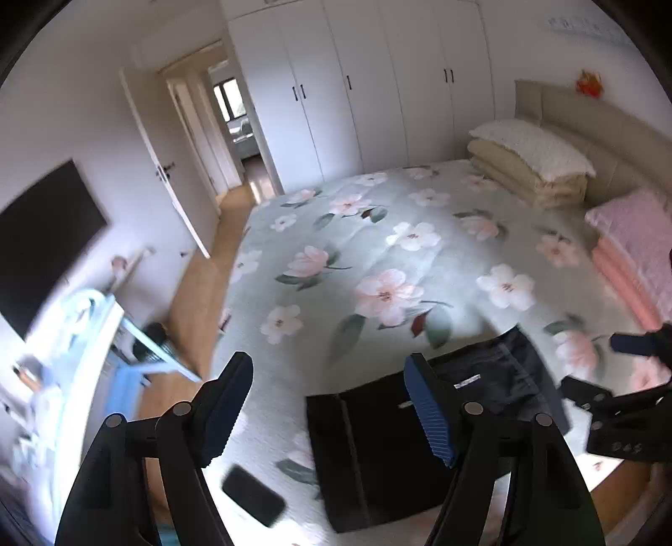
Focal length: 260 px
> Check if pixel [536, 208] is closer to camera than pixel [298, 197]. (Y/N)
Y
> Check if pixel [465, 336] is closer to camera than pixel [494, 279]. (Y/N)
Y
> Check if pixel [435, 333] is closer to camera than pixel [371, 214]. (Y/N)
Y
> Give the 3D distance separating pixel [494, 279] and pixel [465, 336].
26.0 cm
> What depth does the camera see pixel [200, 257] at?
240.4 cm
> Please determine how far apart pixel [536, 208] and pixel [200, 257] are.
277.0 cm
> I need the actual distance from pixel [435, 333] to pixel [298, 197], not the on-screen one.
114.8 cm
